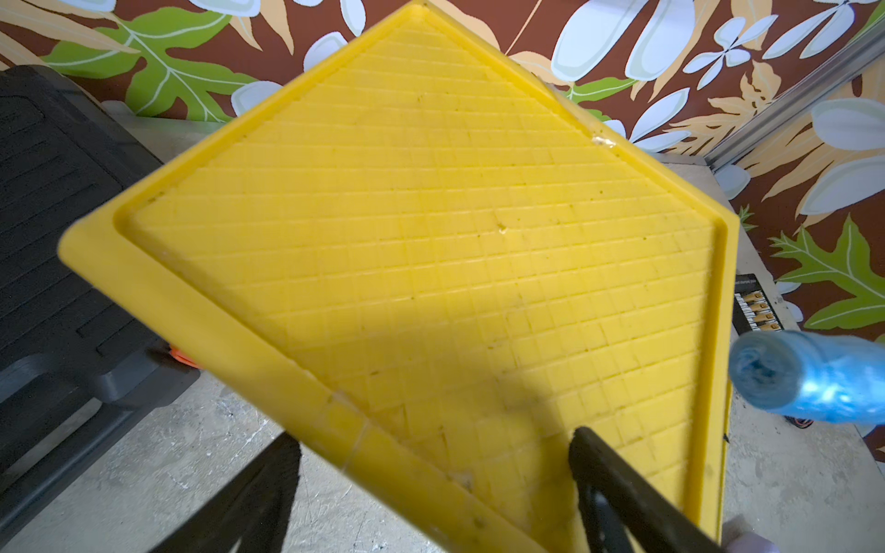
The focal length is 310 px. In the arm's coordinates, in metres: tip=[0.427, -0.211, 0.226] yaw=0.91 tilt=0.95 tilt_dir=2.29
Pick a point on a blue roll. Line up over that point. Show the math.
Blue roll: pixel (803, 375)
Spot straight below the gripper: (439, 447)
Gap right in the image: about 0.172 m
Gap up in the image: about 0.025 m
Image right, in the arm's axes = (cos(yaw), sin(yaw)) = (cos(0.91), sin(0.91)) = (0.614, 0.790)
Image up, in the arm's axes = (-sin(yaw), cos(yaw)) = (-0.790, 0.614)
Move = gap right * image right + gap up * image up = 0.172 * (0.614, 0.790) + 0.025 * (-0.790, 0.614) = (0.086, 0.151) m
Target = tip + move = (0.427, -0.211) + (0.086, 0.151) = (0.513, -0.060) m
Length of the move = sqrt(0.086^2 + 0.151^2) = 0.174 m
Lined up before the move (within 0.02 m)? 0.174 >= 0.02, so no
